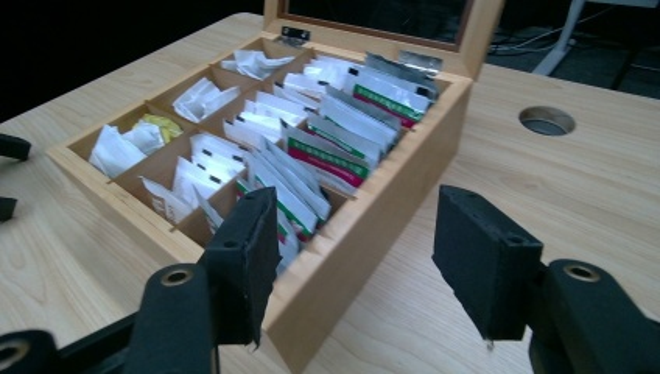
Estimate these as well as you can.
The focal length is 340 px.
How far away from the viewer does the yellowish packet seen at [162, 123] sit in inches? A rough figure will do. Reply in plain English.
10 in or so.
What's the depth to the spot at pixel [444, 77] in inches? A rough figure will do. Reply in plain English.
Somewhere near 10 in.
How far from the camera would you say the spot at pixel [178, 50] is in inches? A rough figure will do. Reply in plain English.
Looks like 21 in.
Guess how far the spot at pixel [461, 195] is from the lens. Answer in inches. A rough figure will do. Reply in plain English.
The depth is 4 in.
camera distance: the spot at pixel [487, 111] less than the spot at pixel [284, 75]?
No.
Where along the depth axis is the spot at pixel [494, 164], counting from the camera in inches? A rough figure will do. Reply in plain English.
Approximately 12 in.
